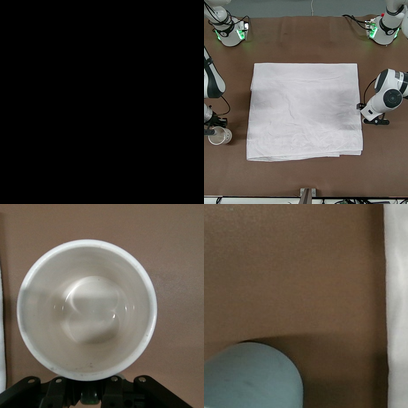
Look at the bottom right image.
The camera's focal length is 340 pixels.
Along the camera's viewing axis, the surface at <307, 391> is 203 mm out.
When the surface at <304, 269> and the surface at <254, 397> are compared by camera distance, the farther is the surface at <304, 269>.
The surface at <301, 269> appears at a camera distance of 183 mm.
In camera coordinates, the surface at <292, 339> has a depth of 195 mm.
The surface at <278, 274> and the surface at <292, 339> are 37 mm apart.
